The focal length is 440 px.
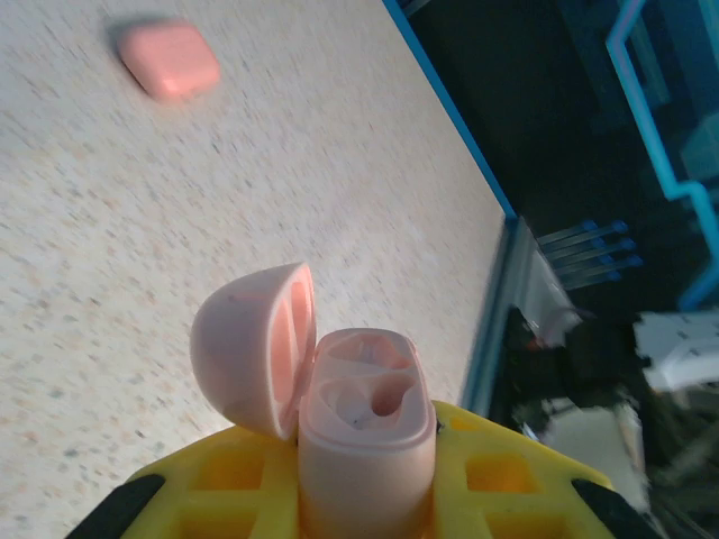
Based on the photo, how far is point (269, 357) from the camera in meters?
0.07

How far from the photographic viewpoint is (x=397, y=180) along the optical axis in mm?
464

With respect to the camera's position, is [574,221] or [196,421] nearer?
[196,421]

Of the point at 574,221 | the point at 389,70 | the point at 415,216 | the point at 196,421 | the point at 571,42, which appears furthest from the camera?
the point at 574,221

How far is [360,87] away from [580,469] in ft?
1.48

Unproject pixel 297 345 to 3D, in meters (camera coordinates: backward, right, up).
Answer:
(-0.080, -0.011, -0.014)

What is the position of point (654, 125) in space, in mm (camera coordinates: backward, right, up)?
(-595, 406, 198)

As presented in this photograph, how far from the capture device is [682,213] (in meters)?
0.66

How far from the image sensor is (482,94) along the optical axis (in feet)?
2.15

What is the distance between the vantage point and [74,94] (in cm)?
23.3

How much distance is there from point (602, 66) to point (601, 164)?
0.464 feet

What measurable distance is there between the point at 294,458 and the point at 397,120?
479mm

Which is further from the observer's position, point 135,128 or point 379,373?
point 135,128

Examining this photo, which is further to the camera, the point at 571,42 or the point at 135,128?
the point at 571,42

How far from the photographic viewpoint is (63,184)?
21.6cm

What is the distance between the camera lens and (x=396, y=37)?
56.1 centimetres

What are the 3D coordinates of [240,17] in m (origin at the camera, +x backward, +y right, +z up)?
(-0.348, -0.095, 0.202)

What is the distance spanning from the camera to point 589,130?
0.63m

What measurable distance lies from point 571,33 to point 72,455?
0.67 metres

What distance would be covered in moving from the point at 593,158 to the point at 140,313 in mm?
657

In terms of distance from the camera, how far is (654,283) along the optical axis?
0.74 m

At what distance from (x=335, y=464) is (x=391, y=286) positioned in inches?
13.60

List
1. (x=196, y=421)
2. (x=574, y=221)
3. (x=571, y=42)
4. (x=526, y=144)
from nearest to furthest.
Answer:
(x=196, y=421) < (x=571, y=42) < (x=526, y=144) < (x=574, y=221)
